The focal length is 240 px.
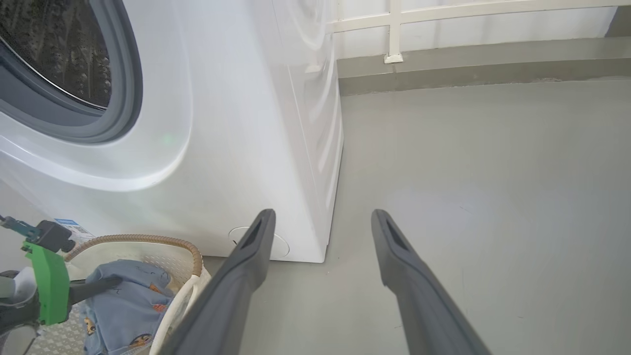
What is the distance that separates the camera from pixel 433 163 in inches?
21.90

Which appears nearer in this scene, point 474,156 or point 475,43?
point 474,156

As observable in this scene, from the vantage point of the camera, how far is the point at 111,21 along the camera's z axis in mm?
199

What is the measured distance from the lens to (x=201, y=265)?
1.063 feet

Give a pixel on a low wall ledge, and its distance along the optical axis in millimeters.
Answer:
[483, 64], 742 millimeters

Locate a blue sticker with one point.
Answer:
(74,227)

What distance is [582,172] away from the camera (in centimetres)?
46.4

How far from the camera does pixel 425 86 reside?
2.634 feet

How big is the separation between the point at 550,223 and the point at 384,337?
0.352 meters

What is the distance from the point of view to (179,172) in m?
0.298

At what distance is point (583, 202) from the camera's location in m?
0.418

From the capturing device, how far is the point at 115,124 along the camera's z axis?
10.99 inches

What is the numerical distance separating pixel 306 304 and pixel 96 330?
0.988 ft

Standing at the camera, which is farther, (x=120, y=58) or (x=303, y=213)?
(x=303, y=213)

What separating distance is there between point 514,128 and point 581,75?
1.300ft

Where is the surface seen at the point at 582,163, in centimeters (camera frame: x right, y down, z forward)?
(56.1, -2.8, 47.9)

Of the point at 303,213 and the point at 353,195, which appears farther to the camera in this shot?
the point at 353,195

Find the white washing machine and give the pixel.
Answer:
(222, 124)

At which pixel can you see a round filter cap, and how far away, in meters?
(281, 244), 0.381 meters

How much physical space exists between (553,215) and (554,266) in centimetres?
10.7

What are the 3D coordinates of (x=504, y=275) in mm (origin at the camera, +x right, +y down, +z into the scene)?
(289, 152, 361)
